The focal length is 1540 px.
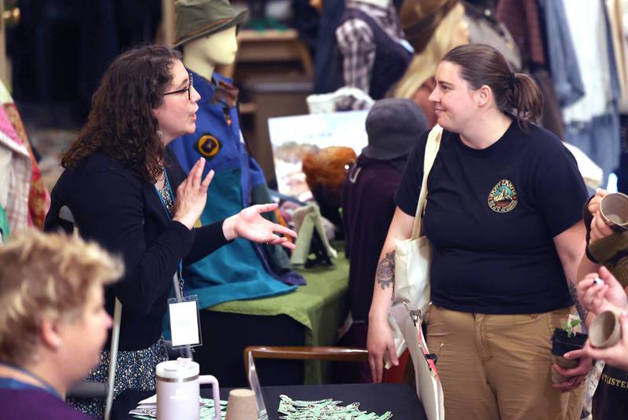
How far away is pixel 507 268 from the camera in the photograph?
426 centimetres

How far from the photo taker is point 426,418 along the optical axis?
370cm

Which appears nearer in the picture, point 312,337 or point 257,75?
point 312,337

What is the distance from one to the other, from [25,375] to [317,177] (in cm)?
422

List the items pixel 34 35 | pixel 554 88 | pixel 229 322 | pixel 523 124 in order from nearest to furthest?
pixel 523 124 < pixel 229 322 < pixel 34 35 < pixel 554 88

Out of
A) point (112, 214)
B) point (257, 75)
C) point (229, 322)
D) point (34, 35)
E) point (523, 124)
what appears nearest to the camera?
point (112, 214)

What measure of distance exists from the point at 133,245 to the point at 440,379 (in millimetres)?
1179

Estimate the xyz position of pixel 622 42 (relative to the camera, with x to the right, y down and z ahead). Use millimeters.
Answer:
(1942, -1059, 9712)

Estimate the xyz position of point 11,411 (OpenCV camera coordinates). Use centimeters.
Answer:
(-46, 31, 234)

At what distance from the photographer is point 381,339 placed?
15.4 ft

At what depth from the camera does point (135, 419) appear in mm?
3605

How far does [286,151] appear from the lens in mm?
7175

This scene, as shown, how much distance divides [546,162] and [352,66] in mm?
4501

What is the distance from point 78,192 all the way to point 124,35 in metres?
4.24

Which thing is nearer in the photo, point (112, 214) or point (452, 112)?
point (112, 214)

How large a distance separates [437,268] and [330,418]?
0.98m

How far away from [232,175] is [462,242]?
56.0 inches

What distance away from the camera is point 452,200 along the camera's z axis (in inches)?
173

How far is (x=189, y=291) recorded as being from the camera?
5.35 metres

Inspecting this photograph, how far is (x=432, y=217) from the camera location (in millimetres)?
4451

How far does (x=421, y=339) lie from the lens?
3.69 m

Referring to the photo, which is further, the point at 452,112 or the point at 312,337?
the point at 312,337

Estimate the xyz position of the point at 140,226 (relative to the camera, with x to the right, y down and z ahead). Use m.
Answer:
(-0.42, 0.04, 3.76)
